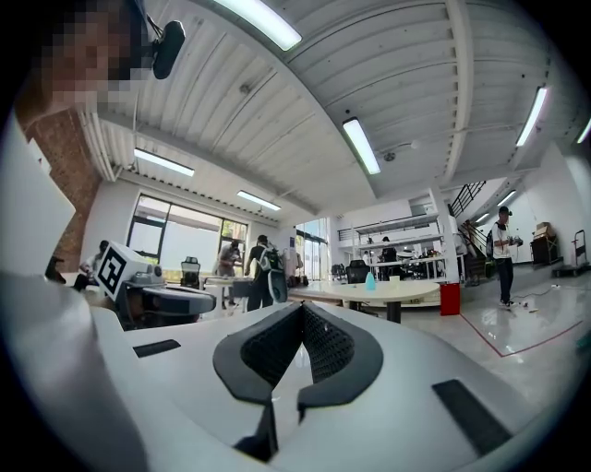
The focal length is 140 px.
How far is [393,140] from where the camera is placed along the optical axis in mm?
1809

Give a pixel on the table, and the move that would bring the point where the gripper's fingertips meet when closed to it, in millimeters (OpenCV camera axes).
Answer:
(369, 295), offset (440, 334, 675)

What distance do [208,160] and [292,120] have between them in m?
1.649

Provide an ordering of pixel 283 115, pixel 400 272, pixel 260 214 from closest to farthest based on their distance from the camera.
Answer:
pixel 283 115, pixel 400 272, pixel 260 214

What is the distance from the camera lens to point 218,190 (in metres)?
3.405

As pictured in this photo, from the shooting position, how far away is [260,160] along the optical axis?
2440 millimetres

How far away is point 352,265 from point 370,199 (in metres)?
1.964

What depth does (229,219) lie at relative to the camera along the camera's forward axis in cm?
457.1

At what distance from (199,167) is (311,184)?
260.0 centimetres

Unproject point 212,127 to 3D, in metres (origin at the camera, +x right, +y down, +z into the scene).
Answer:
(-1.350, -1.636, 1.613)

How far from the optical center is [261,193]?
3.639m

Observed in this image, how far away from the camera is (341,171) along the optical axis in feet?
8.906

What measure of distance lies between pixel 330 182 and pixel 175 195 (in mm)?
4260

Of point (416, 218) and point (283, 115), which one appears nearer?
point (283, 115)

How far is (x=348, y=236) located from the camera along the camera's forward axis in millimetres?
6206

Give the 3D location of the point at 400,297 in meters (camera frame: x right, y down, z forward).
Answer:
(0.552, 0.353, 0.638)

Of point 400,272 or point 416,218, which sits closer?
point 416,218

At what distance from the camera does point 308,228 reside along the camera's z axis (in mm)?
6207
